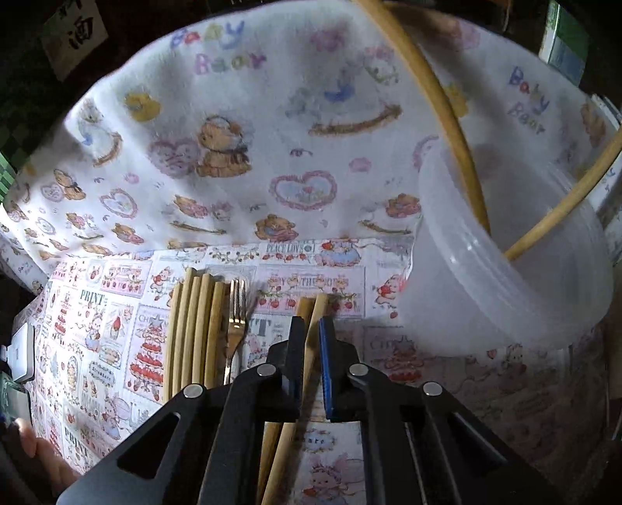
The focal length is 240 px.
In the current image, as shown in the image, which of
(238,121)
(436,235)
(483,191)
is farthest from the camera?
(483,191)

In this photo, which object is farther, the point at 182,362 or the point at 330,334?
the point at 182,362

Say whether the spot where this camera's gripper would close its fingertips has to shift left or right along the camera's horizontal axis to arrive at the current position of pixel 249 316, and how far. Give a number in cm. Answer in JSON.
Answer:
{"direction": "left", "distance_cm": 4.1}

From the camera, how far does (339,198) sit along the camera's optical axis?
0.13 meters

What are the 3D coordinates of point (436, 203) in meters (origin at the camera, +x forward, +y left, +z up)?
(0.062, -0.037, 0.017)

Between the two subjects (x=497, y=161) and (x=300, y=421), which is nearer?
(x=497, y=161)

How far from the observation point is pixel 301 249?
164 mm

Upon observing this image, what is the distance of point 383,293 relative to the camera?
0.14 metres

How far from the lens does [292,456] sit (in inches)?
4.02

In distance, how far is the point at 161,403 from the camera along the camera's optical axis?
0.12 metres

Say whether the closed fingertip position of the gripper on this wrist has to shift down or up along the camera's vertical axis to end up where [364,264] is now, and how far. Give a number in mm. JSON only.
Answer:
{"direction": "up", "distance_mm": 34}

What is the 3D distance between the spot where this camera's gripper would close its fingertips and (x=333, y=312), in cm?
1.9

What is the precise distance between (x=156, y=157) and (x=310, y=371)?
14.1 cm

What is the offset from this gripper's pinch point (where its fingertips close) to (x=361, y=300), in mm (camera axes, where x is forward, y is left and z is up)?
(15, -30, 12)

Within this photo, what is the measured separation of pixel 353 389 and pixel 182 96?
12.8 cm

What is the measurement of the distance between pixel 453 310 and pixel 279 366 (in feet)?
0.22

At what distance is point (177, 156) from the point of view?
9.5 centimetres

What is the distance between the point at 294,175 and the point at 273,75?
0.05 meters

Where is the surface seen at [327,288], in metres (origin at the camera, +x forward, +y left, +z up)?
(0.150, -0.010, -0.017)

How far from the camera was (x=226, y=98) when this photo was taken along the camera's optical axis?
7.3cm

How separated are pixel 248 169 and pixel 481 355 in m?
0.18

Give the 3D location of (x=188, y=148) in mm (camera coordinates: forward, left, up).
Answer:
(93, 58, 53)

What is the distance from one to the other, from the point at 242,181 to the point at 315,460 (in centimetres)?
16.0

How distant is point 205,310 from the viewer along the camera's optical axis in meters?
0.14

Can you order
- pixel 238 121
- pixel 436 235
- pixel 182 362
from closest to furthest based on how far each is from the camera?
pixel 436 235, pixel 238 121, pixel 182 362

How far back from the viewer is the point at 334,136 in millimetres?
93

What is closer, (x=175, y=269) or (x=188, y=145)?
(x=188, y=145)
